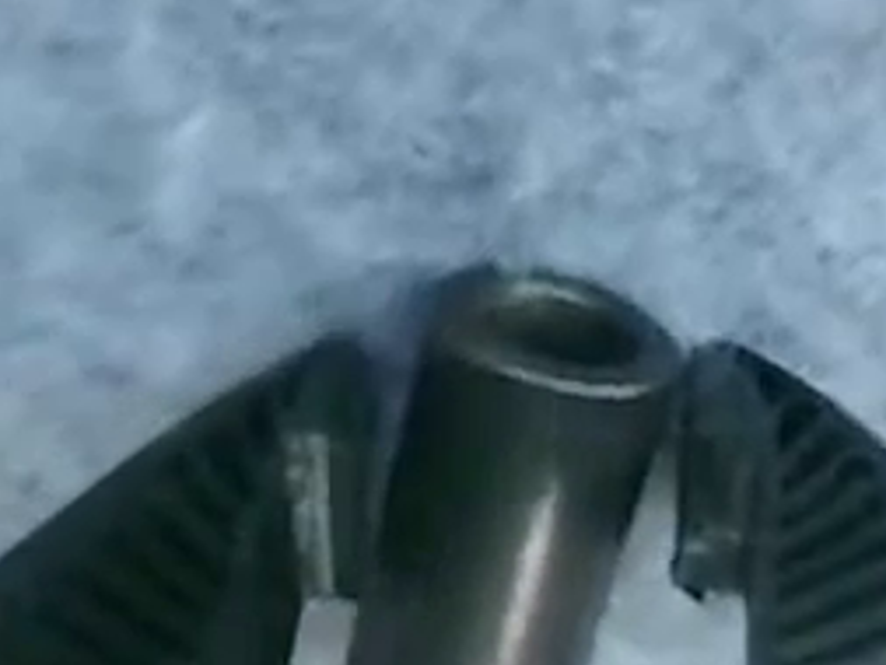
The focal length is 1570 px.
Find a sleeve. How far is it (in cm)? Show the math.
Pixel: (492, 579)
Endpoints: (387, 501), (618, 558)
Size in pixels = sqrt((618 - 387)^2 + (558 - 501)^2) = 238 px
Actual size ≈ 1.7 cm
Distance = focal length * actual size / size in pixels = 1570 * 1.7 / 238 = 11.2 cm
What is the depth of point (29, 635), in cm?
9.4
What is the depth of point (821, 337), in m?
0.123
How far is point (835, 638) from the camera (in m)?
0.093
